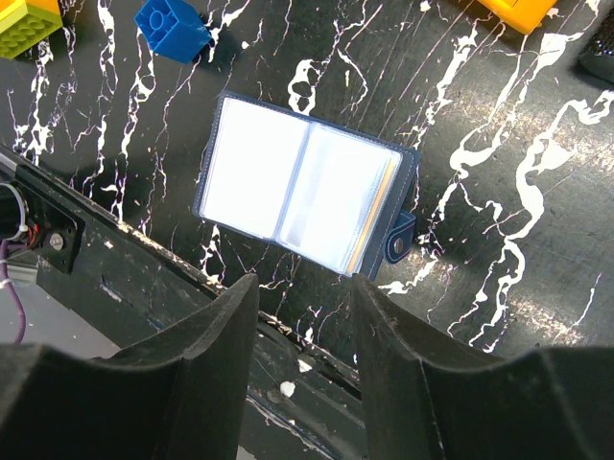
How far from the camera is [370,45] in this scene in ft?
0.842

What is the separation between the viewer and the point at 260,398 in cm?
34.2

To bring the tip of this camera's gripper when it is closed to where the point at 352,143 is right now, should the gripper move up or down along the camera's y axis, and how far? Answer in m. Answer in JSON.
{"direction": "up", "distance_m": 0.082}

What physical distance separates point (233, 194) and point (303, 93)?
9.4cm

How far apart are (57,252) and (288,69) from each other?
13.21 inches

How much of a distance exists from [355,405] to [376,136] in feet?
0.702

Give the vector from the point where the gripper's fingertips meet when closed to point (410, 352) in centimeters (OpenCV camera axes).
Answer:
(2.2, 0.4, -7.4)

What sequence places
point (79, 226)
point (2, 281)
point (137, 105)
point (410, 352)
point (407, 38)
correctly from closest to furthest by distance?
point (410, 352) < point (407, 38) < point (137, 105) < point (79, 226) < point (2, 281)

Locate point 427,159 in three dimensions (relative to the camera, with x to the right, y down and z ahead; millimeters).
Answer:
(81, -50, 253)

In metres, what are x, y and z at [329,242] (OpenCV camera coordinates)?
(0.016, 0.007, 0.278)

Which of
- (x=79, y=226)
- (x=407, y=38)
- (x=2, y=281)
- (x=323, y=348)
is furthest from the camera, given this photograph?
(x=2, y=281)

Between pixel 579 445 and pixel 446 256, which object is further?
pixel 446 256

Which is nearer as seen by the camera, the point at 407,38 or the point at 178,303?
the point at 407,38

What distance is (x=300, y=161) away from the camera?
0.913ft

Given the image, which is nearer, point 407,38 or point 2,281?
point 407,38

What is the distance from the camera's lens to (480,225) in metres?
0.246

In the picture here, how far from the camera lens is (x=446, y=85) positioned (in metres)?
0.241

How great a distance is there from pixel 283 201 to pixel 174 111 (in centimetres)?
13.8

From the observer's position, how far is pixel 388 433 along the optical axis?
0.083 m

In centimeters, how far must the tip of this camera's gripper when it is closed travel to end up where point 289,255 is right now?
15.8

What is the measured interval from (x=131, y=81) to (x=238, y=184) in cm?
15.9

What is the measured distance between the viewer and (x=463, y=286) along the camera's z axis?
255 millimetres

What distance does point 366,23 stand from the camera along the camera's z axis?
25.6cm

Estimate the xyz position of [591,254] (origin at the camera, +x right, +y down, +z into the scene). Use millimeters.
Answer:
(170, 12, 223)

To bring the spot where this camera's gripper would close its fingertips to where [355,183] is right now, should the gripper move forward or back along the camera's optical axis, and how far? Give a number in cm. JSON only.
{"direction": "forward", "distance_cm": 11.4}

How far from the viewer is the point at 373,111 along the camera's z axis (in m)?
0.263

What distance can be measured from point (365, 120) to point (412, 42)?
5.7 centimetres
